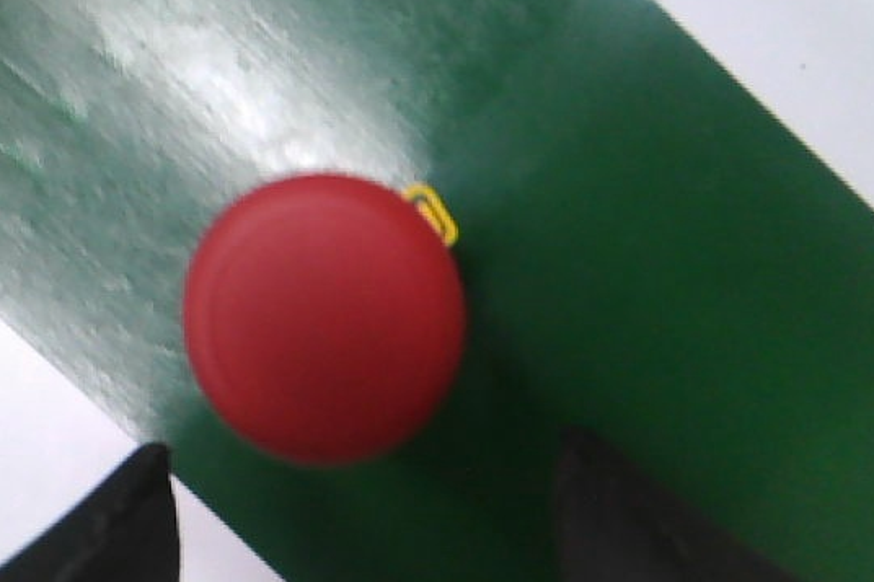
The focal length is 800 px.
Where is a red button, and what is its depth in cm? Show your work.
Pixel: (323, 294)
Edge pixels: (324, 175), (324, 463)
Apparent span = 463 - 175 = 288 px
True span: about 4.5 cm
Distance from the camera = focal length * true span / apparent span = 800 * 4.5 / 288 = 12.5 cm
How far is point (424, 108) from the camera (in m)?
0.176
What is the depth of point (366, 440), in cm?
12.4
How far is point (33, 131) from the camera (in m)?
0.178
